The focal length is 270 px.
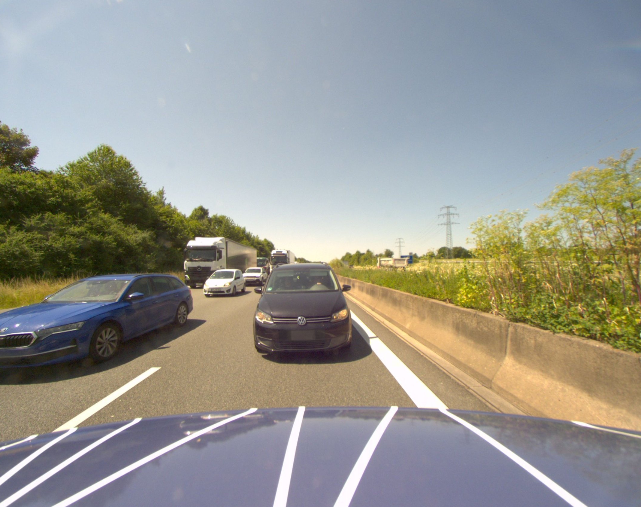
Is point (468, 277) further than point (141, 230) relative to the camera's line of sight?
No

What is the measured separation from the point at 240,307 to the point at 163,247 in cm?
2682

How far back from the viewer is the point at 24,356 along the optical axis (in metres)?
3.37

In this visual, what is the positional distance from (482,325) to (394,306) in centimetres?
372

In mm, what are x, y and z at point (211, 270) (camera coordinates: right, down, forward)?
(-8087, 1263, 19521)

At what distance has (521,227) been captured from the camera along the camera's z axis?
3757 mm

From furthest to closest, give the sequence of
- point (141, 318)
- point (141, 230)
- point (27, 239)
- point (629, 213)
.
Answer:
point (141, 230), point (27, 239), point (141, 318), point (629, 213)

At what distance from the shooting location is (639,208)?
2.62m

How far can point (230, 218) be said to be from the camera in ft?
245

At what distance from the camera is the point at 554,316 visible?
10.0 ft

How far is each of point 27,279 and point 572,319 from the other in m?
23.8

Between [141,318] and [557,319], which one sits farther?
[141,318]

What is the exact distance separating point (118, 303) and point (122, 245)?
24.4 m

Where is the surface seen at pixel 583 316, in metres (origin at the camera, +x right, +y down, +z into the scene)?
(2.56, 0.63, 2.83)

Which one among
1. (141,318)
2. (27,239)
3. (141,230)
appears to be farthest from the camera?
(141,230)

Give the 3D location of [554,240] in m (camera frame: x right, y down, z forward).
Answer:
(2.44, -0.12, 3.06)

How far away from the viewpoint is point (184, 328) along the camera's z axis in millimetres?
7063

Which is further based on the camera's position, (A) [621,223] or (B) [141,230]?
(B) [141,230]

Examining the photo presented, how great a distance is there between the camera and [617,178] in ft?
9.52

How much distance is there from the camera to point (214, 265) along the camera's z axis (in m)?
19.6

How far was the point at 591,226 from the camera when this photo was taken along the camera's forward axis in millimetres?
2836

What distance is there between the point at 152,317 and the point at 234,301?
742cm

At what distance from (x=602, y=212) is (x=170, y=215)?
41.1 meters
